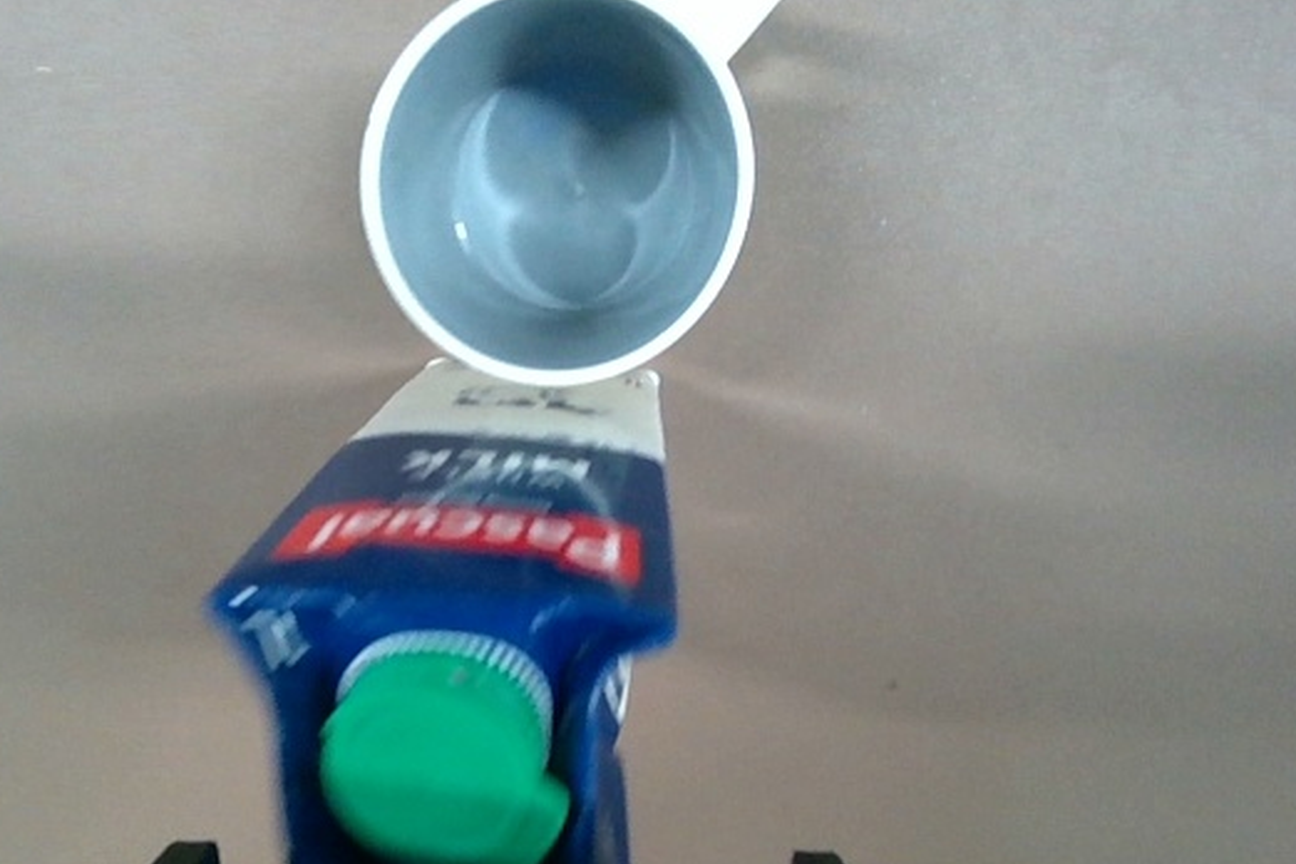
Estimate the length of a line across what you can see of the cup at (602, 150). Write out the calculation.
True span ~ 7.8 cm
Opposite edges: (372, 107), (751, 179)
Span in the image = sqrt((751 - 372)**2 + (179 - 107)**2) = 386 px
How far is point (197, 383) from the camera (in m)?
0.311
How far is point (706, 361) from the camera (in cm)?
29.9
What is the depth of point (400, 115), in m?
0.202
